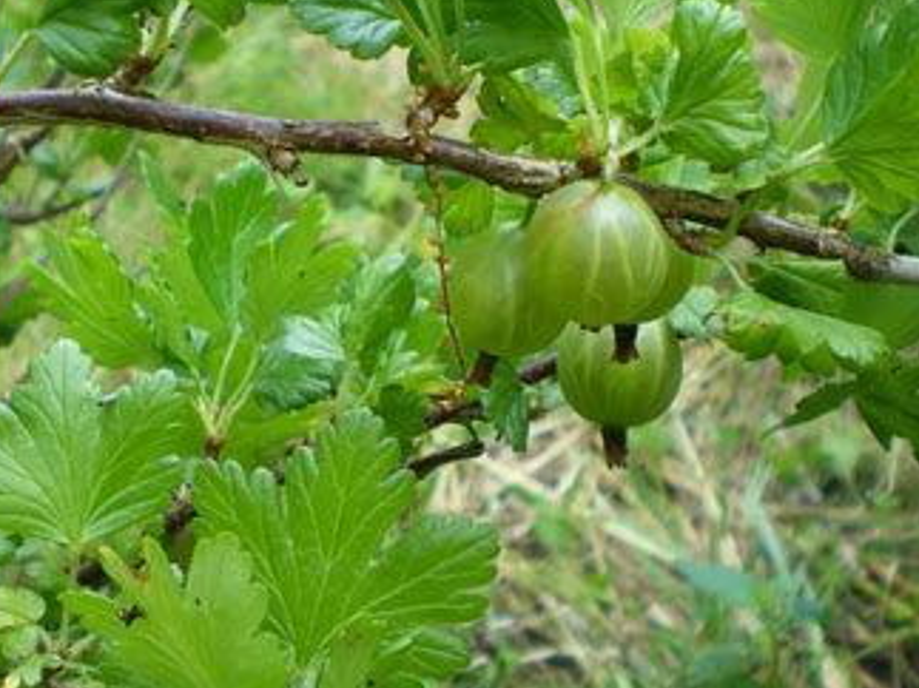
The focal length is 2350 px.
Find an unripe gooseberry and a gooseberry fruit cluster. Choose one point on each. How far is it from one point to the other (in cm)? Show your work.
Unripe gooseberry: pixel (598, 254), depth ≈ 27.7 cm
Gooseberry fruit cluster: pixel (581, 302), depth ≈ 28.2 cm
Offset in the image plane ≈ 0.6 cm
Depth offset = 28.2 - 27.7 = 0.5 cm
Total distance = sqrt(offset in the image plane^2 + depth offset^2) = sqrt(0.6^2 + 0.5^2) = 0.8 cm
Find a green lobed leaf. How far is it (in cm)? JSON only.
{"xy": [348, 541], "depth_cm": 28.9}
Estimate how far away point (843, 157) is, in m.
0.30
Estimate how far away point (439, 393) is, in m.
0.35
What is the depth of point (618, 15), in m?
0.31
